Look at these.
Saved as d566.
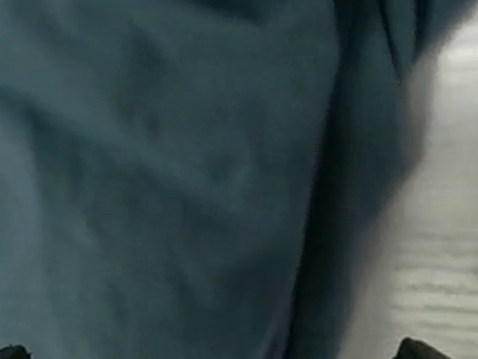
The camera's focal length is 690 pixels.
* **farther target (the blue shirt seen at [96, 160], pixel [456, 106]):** blue shirt seen at [96, 160]
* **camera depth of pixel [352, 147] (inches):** 7
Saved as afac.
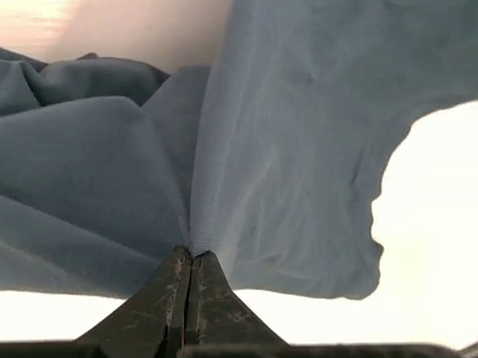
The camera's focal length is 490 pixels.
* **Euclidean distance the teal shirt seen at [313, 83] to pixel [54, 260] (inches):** 9
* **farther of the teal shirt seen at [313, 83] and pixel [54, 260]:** teal shirt seen at [313, 83]
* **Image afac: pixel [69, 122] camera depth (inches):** 9
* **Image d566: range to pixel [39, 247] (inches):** 8
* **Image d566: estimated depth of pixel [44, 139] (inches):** 8
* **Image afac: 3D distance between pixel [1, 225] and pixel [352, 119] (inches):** 11
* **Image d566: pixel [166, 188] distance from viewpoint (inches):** 7
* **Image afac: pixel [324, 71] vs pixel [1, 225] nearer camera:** pixel [1, 225]
